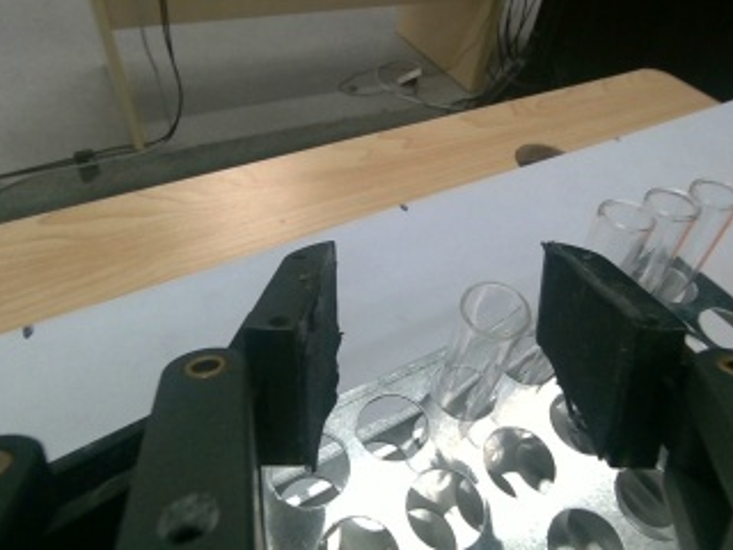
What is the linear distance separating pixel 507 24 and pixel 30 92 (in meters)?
1.56

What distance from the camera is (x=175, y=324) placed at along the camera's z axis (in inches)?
9.21

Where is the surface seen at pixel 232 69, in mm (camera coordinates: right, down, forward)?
(-484, -746, 1827)

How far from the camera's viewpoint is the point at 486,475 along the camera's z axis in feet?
0.40

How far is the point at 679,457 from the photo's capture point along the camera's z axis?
7.0cm

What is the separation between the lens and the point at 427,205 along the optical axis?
0.30 meters

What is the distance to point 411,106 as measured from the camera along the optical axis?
5.702 ft

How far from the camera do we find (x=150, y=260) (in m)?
0.28

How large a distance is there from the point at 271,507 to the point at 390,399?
0.129 feet

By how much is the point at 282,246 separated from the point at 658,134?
1.047 feet

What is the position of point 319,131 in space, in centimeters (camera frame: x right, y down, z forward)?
(-14.7, -45.5, 159.0)

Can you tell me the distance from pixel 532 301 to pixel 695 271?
101 millimetres

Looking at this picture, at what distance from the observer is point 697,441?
66 millimetres

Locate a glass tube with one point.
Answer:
(482, 344)

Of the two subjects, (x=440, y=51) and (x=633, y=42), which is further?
(x=440, y=51)

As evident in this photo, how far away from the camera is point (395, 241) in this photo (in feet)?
0.92

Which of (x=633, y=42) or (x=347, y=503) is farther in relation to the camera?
(x=633, y=42)

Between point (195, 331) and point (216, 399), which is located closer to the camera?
point (216, 399)
